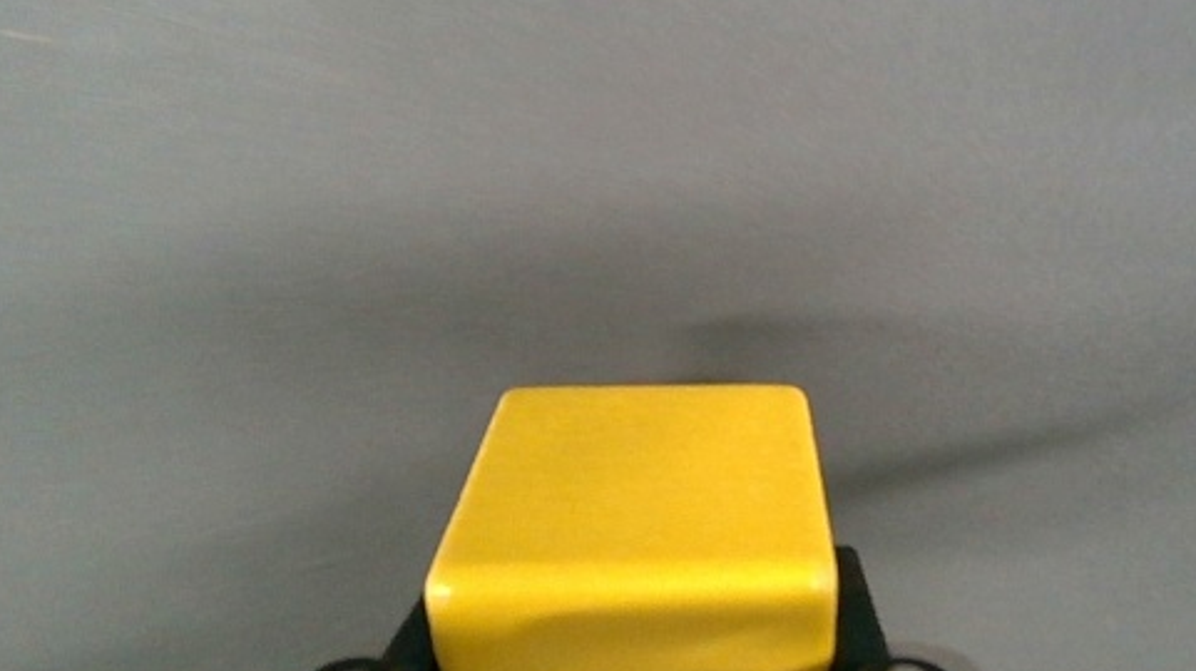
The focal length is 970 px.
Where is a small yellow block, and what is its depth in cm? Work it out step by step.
Location: (630, 590)
Edge pixels: (431, 622), (834, 622)
Apparent size = 834 − 431 = 403 px
Actual size ≈ 4.9 cm
Distance = focal length × actual size / apparent size = 970 × 4.9 / 403 = 11.8 cm
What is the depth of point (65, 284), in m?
0.196
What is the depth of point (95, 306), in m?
0.197
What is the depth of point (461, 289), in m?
0.196
